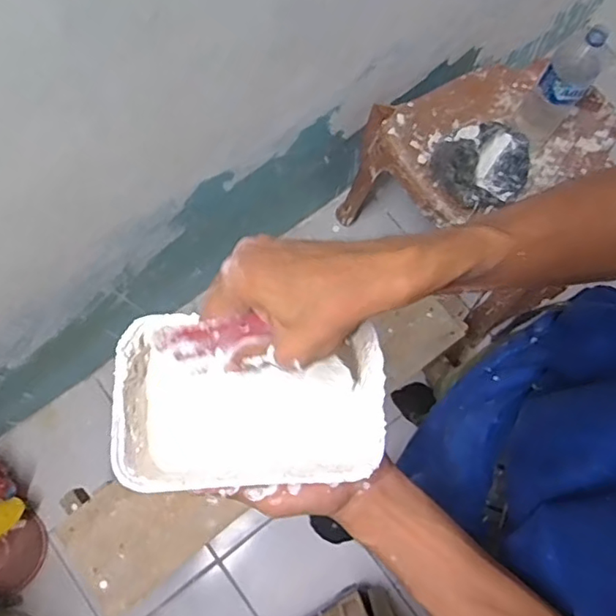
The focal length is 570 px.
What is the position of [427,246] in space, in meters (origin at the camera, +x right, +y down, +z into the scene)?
(0.068, -0.035, 0.322)

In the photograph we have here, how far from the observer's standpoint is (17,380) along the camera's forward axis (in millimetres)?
1185

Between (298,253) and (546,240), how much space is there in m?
0.152

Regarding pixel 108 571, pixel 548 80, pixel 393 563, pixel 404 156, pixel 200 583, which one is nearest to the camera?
pixel 393 563

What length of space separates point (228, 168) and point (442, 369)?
54.7 centimetres

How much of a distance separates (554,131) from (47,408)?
1316 mm

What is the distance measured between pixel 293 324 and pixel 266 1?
0.642 m

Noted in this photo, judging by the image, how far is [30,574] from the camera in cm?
126.2

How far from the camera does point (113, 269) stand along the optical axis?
107.0 centimetres

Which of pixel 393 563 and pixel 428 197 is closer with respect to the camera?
pixel 393 563

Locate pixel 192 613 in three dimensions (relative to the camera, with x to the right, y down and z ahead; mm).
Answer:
(-266, 705, 1305)

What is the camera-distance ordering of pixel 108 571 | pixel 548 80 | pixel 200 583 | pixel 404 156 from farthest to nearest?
pixel 200 583 → pixel 404 156 → pixel 548 80 → pixel 108 571

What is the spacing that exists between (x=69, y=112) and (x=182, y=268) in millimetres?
566

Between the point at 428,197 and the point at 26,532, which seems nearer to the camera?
the point at 428,197

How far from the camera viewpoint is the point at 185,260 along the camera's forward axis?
48.56 inches

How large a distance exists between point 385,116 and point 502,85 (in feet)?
0.959

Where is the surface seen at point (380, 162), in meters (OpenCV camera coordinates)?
(0.156, -0.312, 1.214)

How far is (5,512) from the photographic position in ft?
3.956

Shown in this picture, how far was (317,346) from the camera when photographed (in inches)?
12.27

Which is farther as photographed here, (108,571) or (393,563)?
(108,571)

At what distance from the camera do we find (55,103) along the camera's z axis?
0.684 m

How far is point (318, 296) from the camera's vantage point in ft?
1.005

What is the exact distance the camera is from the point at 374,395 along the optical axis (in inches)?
15.19
